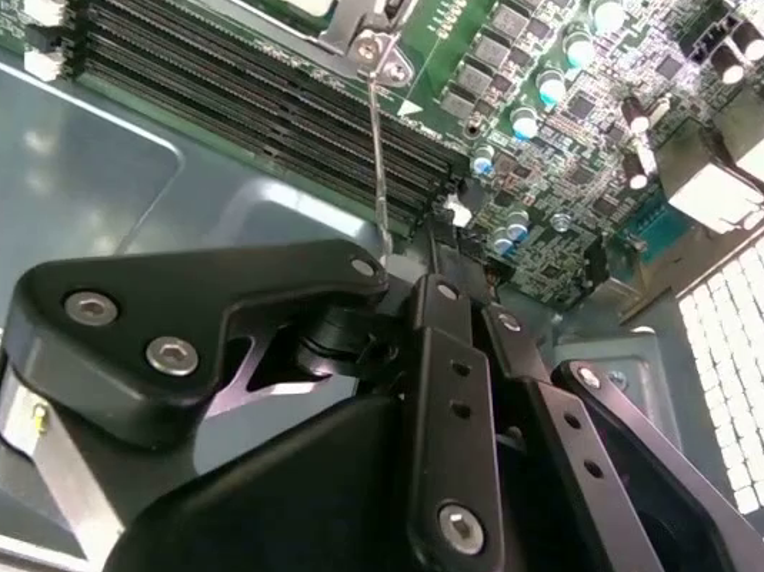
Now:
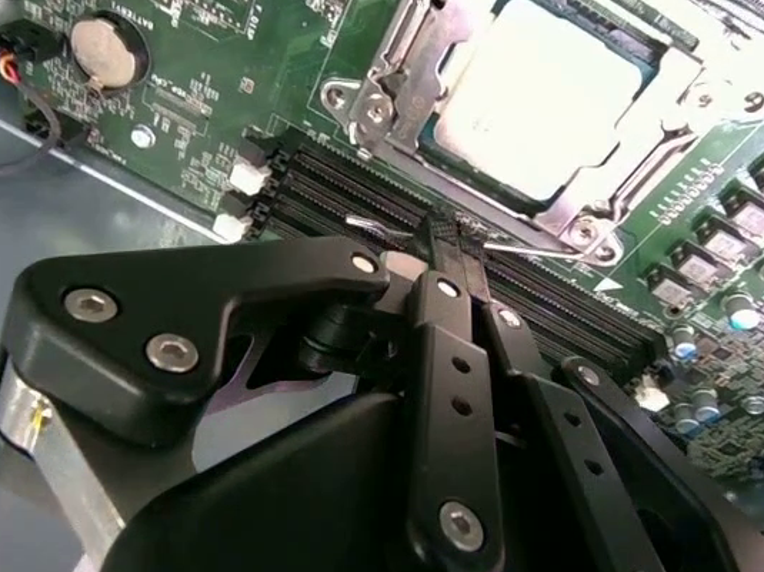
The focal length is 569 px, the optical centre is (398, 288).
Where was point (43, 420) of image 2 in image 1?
on the gripper
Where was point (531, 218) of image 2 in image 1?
[318, 38]
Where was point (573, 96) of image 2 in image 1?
out of view
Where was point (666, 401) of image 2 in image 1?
[470, 216]
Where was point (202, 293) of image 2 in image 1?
on the gripper
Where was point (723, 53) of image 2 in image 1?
out of view
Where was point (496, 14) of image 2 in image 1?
out of view
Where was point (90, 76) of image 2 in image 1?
out of view
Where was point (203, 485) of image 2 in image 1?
on the gripper
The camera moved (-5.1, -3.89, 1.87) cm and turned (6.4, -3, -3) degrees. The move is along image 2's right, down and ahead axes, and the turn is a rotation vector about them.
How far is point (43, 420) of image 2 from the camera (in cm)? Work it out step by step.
Same point in image 1: it moves with the camera, so can't triangulate
Estimated depth ~ 7.0 cm
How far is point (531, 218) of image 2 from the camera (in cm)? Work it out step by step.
Same point in image 1: (318, 38)
Lens distortion: small
Without the rotation = (318, 38) rotated by (-6.4, 3, 3) degrees = (362, 109)
Parallax in x = 362 - 531 = -169 px
Pixels from centre = 362 - 398 = -36 px
Depth = (focal length * move right - pixels from centre * move ahead) / parallax = (569 * (-5.1) - (-36) * 1.87) / (-169) = (-2901.9 - (-67.32)) / (-169) = -2834.58 / (-169) = 16.8 cm
